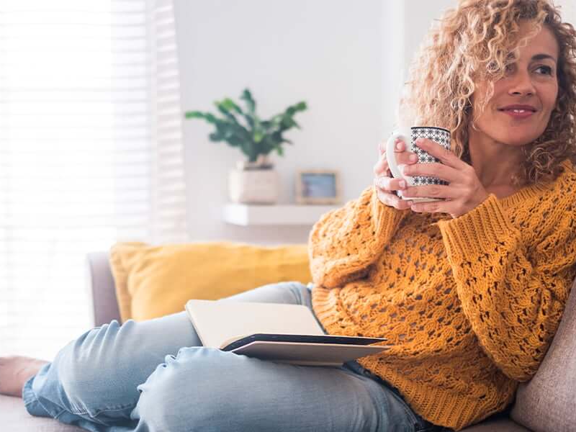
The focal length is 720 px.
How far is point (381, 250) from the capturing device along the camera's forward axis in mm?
1339

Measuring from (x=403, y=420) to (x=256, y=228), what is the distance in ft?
6.54

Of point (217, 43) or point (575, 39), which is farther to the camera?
point (217, 43)

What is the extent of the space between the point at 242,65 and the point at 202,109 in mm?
256

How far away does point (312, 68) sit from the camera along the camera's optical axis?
316 cm

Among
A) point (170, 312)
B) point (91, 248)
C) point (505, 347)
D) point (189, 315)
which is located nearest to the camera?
point (505, 347)

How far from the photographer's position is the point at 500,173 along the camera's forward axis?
137cm

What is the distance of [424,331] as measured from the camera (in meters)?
1.22

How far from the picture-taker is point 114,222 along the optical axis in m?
2.78

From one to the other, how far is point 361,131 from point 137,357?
83.2 inches

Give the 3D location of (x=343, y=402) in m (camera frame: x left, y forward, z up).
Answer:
(-0.09, 1.12, -0.29)

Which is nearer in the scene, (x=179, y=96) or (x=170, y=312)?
(x=170, y=312)

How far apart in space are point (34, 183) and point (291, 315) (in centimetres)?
163

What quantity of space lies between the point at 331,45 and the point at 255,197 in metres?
0.81

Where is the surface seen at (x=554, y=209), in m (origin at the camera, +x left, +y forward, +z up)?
(-0.45, 1.20, 0.01)

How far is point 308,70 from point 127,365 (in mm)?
2121

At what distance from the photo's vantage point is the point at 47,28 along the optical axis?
106 inches

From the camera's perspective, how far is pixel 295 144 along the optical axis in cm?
316

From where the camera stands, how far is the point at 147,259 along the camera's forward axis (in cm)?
181

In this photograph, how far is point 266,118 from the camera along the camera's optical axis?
123 inches

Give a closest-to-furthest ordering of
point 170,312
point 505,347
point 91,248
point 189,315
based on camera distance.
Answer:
point 505,347
point 189,315
point 170,312
point 91,248

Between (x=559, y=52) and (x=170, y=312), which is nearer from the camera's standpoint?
(x=559, y=52)

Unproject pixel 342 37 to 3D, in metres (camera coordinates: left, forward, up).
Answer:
(-0.24, 3.17, 0.79)
